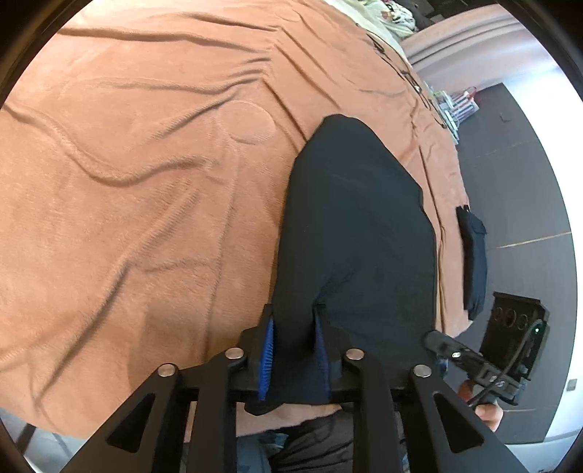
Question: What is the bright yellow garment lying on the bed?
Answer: The garment on the bed isn't bright yellow; it's a dark grey or black piece of clothing.

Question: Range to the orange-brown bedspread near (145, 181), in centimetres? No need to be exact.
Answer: 11cm

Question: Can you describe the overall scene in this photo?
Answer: A wide-angle view looks down on a bed covered with a wrinkled, peach-orange cover, with a dark piece of clothing lying on it. Black gripper jaws reach in from the bottom edge and touch the garment. Part of a second device and someone's fingers can be seen at the right, above a grey floor.

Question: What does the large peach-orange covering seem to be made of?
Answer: It seems to be made of a soft, plush fabric, like fleece.

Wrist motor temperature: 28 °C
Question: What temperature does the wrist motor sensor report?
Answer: The wrist motor sensor reports 28 °C.

